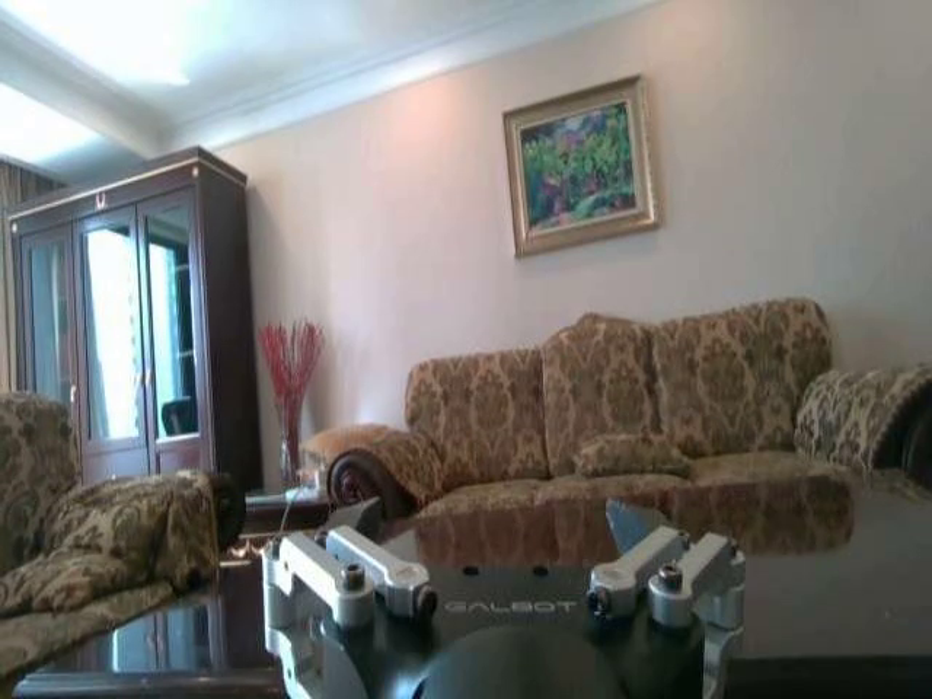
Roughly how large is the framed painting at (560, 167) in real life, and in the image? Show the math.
Real size ≈ 78.1 cm
Edge pixels: (510, 173), (650, 158)
Size in the image = √((650 - 510)² + (173 - 158)²) = 141 px
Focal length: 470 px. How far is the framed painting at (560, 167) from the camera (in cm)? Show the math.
Depth = focal length × real size / size in the image = 470 × 78.1 / 141 = 260.3 cm
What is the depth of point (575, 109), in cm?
270.1
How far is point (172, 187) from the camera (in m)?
2.850
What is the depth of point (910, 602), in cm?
56.9
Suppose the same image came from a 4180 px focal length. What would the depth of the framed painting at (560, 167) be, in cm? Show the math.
Depth = focal length × real size / size in the image = 4180 × 78.1 / 141 = 2315.3 cm
